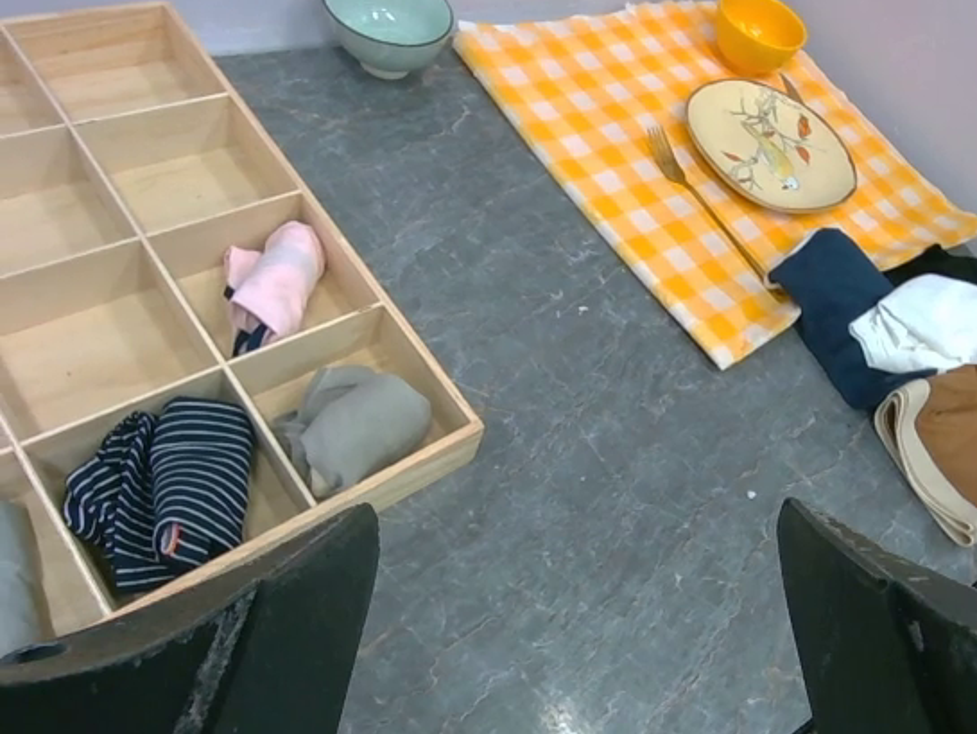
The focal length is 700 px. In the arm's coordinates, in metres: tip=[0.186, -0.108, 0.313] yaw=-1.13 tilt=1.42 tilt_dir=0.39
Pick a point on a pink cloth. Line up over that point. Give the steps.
Pink cloth: pixel (273, 282)
Spot straight below the gripper: (437, 719)
Error right in the picture: about -0.136 m
Error up in the picture: about 0.254 m
Picture right, in the arm's axes = (cos(yaw), sin(yaw)) = (cos(-1.13), sin(-1.13)) = (0.427, -0.904)
Picture up, in the arm's axes = (-sin(yaw), cos(yaw)) = (0.904, 0.427)
Move = error right * picture right + error up * picture up = -0.136 * (0.427, -0.904) + 0.254 * (0.904, 0.427) = (0.172, 0.231) m
Target = tip + move = (0.186, -0.108) + (0.172, 0.231) = (0.358, 0.123) m
Length of the move = sqrt(0.172^2 + 0.231^2) = 0.288 m
Lined up to begin with (within 0.02 m)? 0.288 >= 0.02, so no
